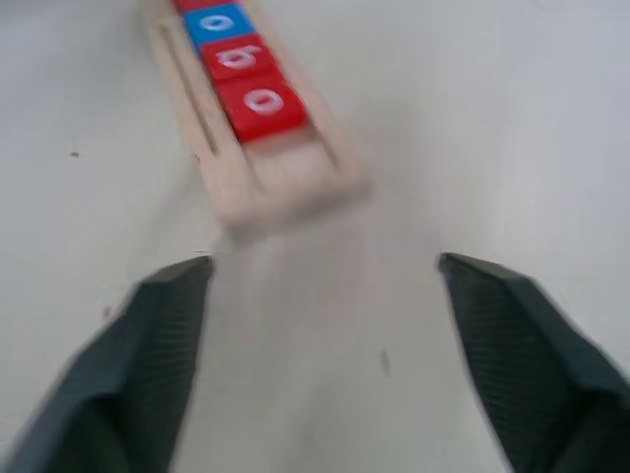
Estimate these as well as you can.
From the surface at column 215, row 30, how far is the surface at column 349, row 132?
0.08 m
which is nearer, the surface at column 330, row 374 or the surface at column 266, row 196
the surface at column 330, row 374
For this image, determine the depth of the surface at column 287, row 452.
0.11 m
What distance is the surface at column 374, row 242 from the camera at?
0.15 m
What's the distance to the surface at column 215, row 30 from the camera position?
0.18 m
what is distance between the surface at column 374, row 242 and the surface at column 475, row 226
0.04 m
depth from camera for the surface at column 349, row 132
0.18 m
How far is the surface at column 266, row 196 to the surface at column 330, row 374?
0.07 m
